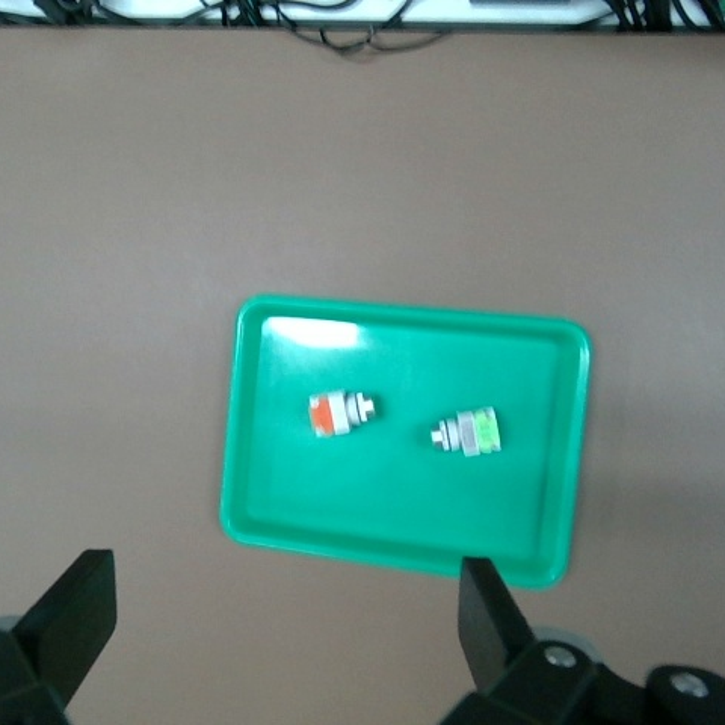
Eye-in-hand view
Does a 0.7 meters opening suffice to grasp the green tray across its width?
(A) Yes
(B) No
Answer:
A
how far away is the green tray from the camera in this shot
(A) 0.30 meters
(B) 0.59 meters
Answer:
B
